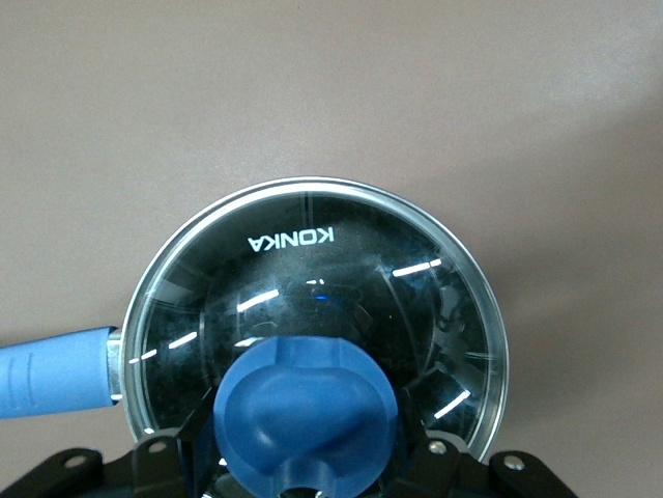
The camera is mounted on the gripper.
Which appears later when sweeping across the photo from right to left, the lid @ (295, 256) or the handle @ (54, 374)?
The handle
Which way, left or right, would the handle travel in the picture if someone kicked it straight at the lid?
Right
